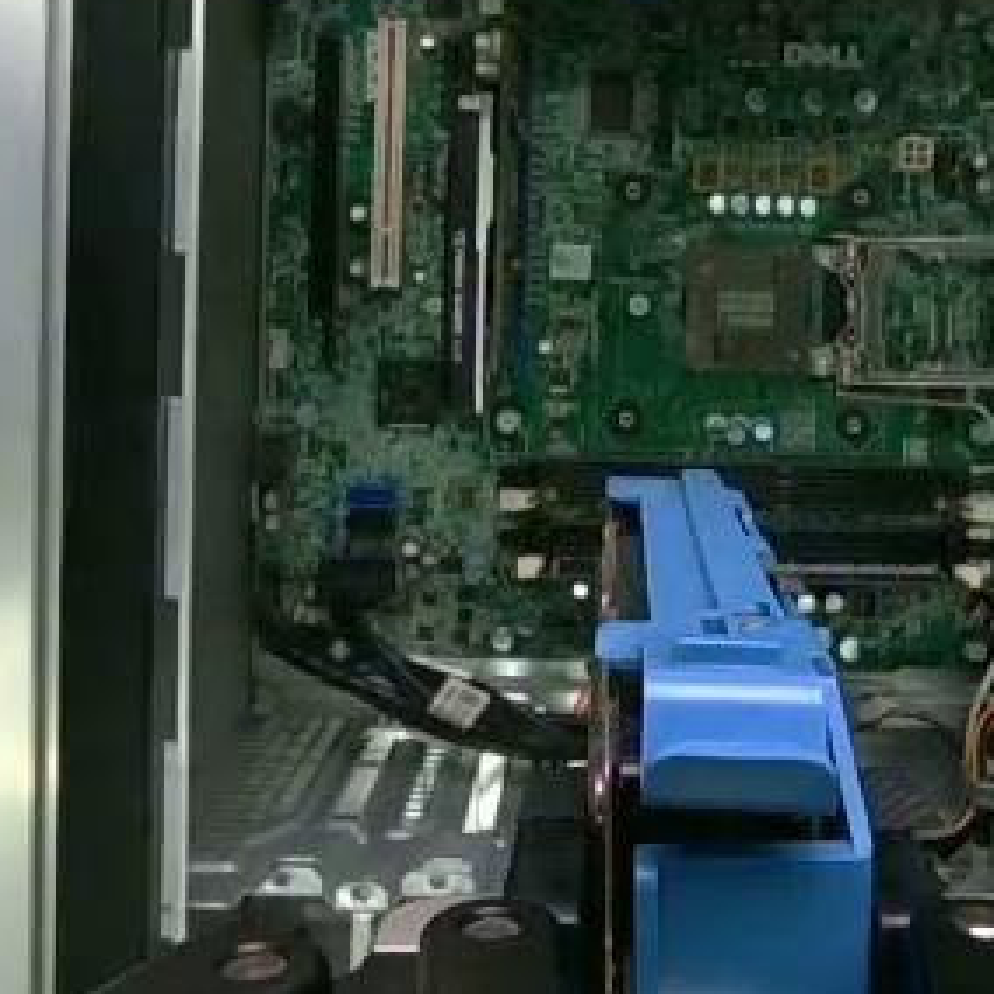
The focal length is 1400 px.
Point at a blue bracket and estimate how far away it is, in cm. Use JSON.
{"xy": [750, 957], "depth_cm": 12.5}
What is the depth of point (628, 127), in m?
0.457
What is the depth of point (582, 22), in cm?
45.7
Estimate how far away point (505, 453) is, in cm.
45.7
